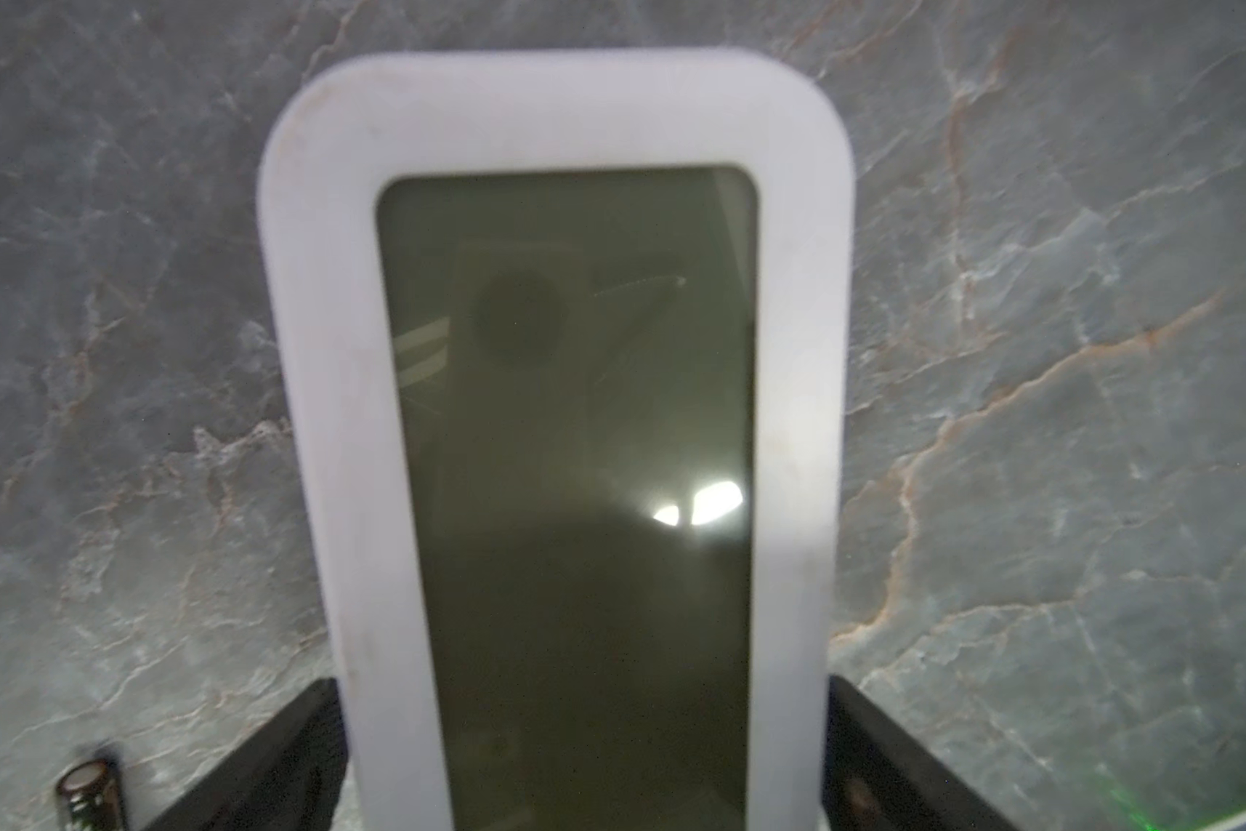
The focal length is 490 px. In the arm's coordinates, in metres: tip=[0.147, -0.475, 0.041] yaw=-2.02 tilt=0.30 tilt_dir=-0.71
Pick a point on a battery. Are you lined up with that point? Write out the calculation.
Battery: at (89, 808)
Where the gripper would land: (557, 628)
Offset right in the image ≈ -0.114 m
Offset up in the image ≈ -0.036 m
Image right, in the arm's axes = (cos(yaw), sin(yaw)) = (cos(-2.02), sin(-2.02)) = (-0.434, -0.901)
Image up, in the arm's axes = (-sin(yaw), cos(yaw)) = (0.901, -0.434)
Move = offset right * image right + offset up * image up = -0.114 * (-0.434, -0.901) + (-0.036) * (0.901, -0.434) = (0.017, 0.118) m
Target = tip + move = (0.147, -0.475) + (0.017, 0.118) = (0.164, -0.357) m
Distance to move = sqrt(0.017^2 + 0.118^2) = 0.119 m
Lined up (within 0.02 m)? 0.119 >= 0.02, so no
